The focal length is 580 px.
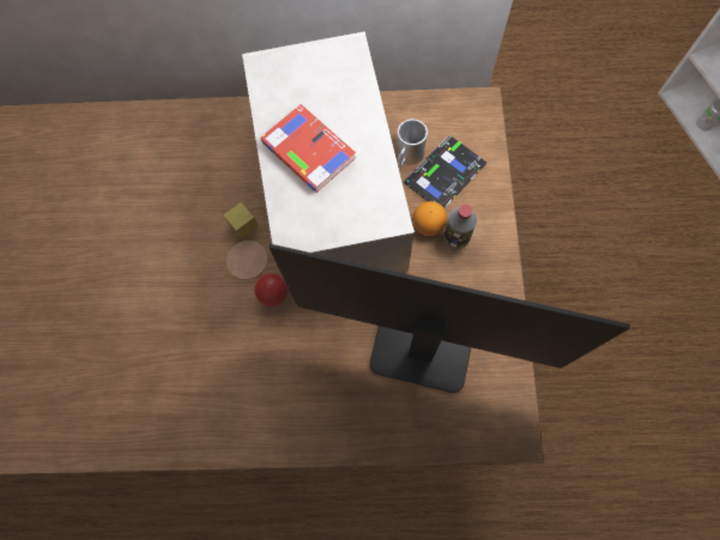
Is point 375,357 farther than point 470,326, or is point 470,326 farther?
point 375,357

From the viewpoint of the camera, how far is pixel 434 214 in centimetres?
138.9

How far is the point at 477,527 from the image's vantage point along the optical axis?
74.63 inches

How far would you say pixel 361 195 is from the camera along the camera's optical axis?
122.7cm

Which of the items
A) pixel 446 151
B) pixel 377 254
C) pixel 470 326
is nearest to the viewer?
pixel 470 326

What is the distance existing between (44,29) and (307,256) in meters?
1.130

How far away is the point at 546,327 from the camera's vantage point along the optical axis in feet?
3.169

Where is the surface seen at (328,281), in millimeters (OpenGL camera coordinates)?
(-55, -21, -1030)

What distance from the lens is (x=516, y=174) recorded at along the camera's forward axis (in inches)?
91.06

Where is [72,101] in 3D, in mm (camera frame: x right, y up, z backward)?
(-895, 526, -1820)

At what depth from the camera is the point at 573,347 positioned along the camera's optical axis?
1.039 m

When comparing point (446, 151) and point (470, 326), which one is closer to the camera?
point (470, 326)

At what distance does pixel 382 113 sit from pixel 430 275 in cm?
40.1

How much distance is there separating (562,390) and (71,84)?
6.118ft

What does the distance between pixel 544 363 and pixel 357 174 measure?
1.810 ft

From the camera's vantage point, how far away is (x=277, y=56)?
1351 millimetres

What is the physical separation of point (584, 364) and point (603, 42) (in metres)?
1.403

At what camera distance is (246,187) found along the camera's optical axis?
4.968ft

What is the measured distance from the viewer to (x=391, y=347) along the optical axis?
135.4 centimetres

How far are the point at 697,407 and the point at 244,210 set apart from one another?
65.47 inches

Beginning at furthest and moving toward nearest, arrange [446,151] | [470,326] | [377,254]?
[446,151] > [377,254] > [470,326]

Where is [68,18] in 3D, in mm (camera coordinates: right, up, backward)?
(-744, 643, -1496)
